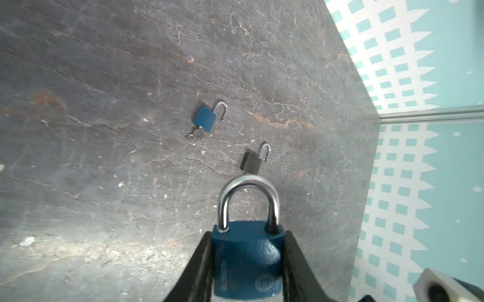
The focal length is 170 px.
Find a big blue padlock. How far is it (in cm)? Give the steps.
Position in the image: (247, 243)
Opposite edges: (212, 234), (284, 239)
Size in pixels = √((284 − 212)² + (239 − 234)²) = 72 px
Real size ≈ 3.5 cm
Distance from the camera = focal length × real size / size in pixels = 170 × 3.5 / 72 = 8.3 cm
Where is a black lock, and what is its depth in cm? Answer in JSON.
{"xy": [251, 161], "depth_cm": 27.1}
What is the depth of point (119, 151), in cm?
17.5
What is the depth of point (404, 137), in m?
0.66
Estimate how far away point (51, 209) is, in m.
0.15
